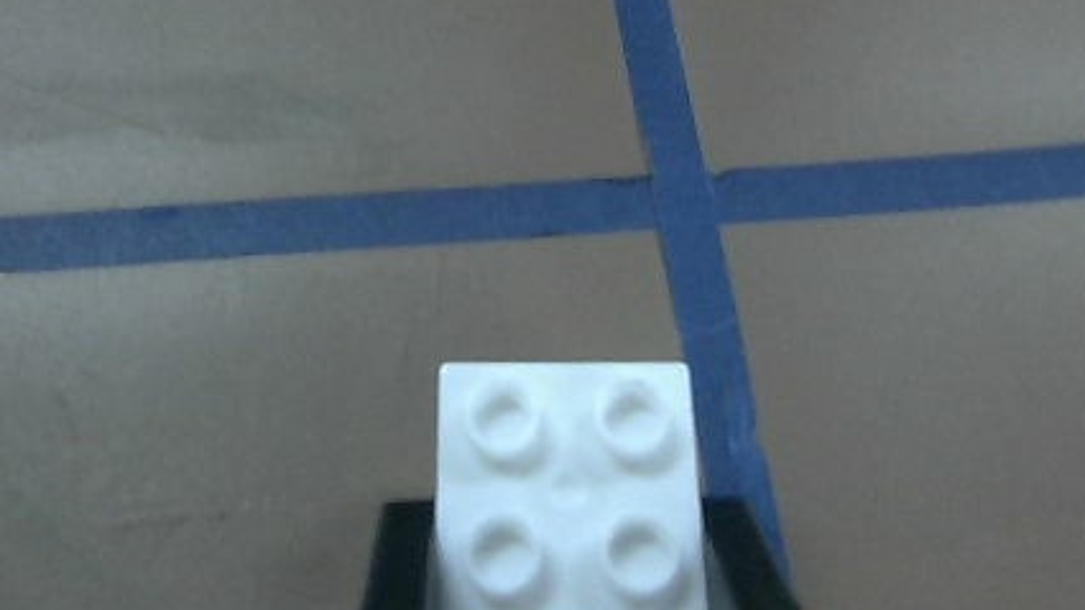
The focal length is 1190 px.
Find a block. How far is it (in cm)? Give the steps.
Pixel: (568, 501)
Endpoints: (437, 502), (698, 502)
Size in pixels = 698 - 437 = 261 px
Physical size: about 3.1 cm
Depth = focal length * physical size / size in pixels = 1190 * 3.1 / 261 = 14.1 cm
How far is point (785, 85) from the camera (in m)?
0.215
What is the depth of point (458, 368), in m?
0.150
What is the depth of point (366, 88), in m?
0.213
